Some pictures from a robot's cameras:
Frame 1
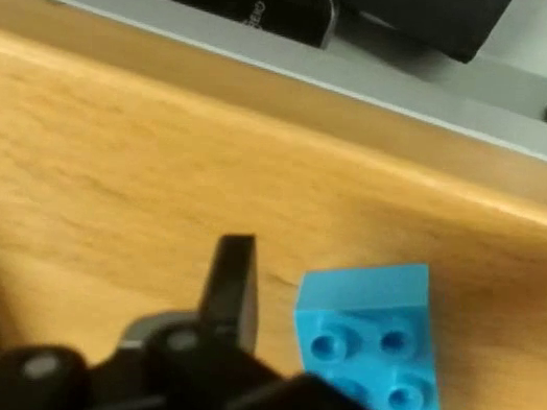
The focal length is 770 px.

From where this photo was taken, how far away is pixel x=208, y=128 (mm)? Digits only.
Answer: 180
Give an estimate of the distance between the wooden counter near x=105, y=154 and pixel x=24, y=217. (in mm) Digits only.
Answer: 30
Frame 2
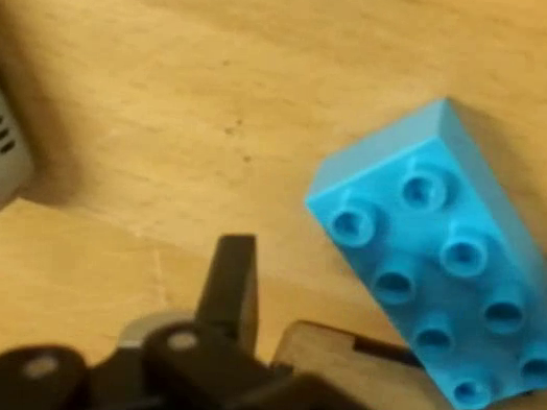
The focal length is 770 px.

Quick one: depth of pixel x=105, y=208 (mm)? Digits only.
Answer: 194
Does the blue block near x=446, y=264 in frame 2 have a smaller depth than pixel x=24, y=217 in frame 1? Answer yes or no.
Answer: Yes.
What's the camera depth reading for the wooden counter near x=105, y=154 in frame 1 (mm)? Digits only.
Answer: 188
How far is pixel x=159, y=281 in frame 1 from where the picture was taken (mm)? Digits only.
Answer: 202
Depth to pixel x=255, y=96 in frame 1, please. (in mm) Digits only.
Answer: 188
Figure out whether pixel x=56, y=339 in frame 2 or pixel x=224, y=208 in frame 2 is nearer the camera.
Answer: pixel x=224, y=208 in frame 2
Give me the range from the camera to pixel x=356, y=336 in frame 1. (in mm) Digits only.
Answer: 168
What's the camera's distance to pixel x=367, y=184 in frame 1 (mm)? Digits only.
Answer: 179
